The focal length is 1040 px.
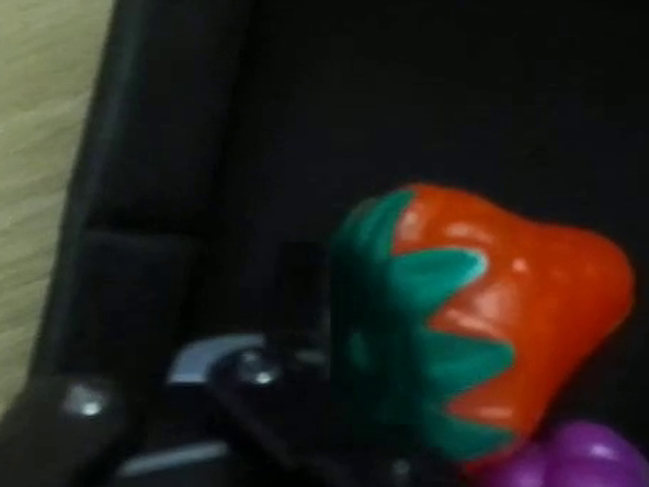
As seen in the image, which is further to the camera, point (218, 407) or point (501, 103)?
point (501, 103)

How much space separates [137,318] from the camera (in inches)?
6.18

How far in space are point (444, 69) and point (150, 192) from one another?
0.212ft

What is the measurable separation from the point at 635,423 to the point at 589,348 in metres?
0.038

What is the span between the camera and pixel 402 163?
0.189m

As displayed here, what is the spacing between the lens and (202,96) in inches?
6.53

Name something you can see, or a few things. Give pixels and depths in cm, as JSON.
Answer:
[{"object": "partly hidden grapes", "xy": [582, 476], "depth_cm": 14.3}, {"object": "black box", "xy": [150, 4], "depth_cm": 13.4}, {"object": "strawberry", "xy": [510, 305], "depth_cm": 14.1}]

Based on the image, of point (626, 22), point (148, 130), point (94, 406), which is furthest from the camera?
point (626, 22)

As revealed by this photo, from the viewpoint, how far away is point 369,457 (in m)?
0.098

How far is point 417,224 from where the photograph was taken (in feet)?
0.472

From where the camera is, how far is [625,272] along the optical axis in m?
0.159

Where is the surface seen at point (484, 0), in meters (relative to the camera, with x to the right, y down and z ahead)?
(0.029, -0.045, 0.187)

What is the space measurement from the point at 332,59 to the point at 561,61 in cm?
4.2

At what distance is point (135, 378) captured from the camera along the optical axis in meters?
0.161

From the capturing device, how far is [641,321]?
0.186m

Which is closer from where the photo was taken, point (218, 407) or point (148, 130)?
point (218, 407)

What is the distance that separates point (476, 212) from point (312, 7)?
6.4 centimetres

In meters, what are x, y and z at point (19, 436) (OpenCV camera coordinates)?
(-0.031, 0.019, 0.109)
